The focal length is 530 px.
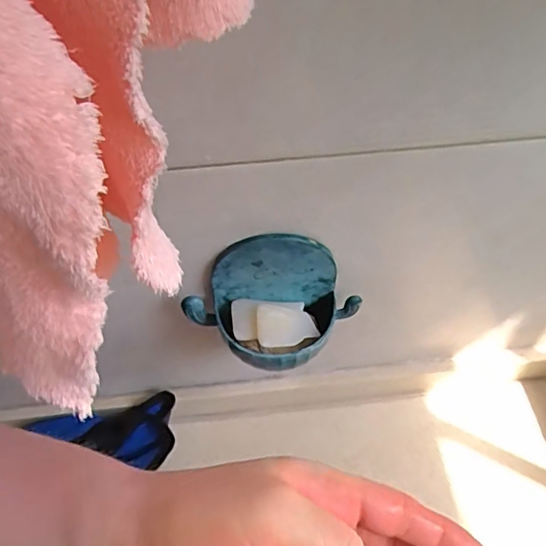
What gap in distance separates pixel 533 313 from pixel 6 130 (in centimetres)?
47.8

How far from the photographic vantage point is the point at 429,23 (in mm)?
252

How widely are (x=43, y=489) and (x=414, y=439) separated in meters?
0.385

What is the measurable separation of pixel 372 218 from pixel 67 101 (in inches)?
10.61

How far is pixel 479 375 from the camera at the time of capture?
559 millimetres

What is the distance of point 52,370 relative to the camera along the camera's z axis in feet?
0.658

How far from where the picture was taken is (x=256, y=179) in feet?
1.064

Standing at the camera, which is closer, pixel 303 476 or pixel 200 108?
pixel 303 476

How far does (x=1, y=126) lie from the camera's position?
0.111 meters

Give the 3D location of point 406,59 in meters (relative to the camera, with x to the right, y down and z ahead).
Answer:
(0.068, -0.109, 0.267)

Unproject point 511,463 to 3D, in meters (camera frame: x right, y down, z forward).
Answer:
(0.229, 0.182, 0.510)

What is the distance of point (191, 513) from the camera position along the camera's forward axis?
0.197 metres

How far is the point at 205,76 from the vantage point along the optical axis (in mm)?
258

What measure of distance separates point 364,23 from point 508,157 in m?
0.137

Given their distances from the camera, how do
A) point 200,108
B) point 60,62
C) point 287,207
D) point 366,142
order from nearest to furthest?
point 60,62, point 200,108, point 366,142, point 287,207

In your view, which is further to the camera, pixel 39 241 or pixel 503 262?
pixel 503 262

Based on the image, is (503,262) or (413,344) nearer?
(503,262)

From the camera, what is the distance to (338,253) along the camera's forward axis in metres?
0.387

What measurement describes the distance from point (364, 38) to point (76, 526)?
24.7cm

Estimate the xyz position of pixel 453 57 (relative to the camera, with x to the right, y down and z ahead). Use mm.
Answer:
(93, -111, 268)

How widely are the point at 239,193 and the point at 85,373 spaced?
0.172m

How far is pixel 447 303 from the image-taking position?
45.7 cm

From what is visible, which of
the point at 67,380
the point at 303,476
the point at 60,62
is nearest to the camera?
the point at 60,62
